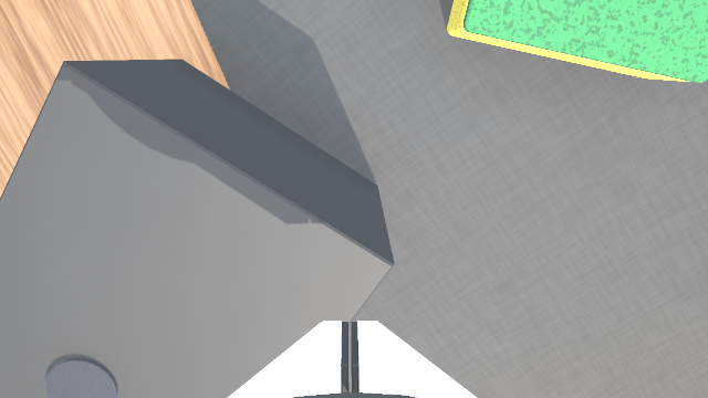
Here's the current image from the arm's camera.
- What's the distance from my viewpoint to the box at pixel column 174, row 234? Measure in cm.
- ~14.7 cm.
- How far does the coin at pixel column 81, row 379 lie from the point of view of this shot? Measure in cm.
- ~16.0 cm.
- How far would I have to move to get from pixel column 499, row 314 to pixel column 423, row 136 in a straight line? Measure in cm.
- ~11.6 cm.
